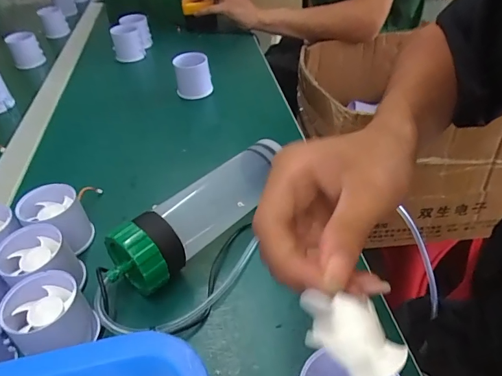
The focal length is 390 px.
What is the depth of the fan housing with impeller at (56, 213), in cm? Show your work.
Opposite edges: (19, 200), (93, 240)
Real span ≈ 7.8 cm
Apparent span = √((93 - 19)² + (240 - 200)²) = 84 px
Distance from the camera = focal length × real span / apparent span = 390 × 7.8 / 84 = 36.2 cm
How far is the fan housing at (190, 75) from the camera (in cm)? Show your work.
Opposite edges: (188, 51), (196, 99)
Real span ≈ 7.4 cm
Apparent span = √((196 - 188)² + (99 - 51)²) = 49 px
Distance from the camera = focal length × real span / apparent span = 390 × 7.4 / 49 = 58.9 cm
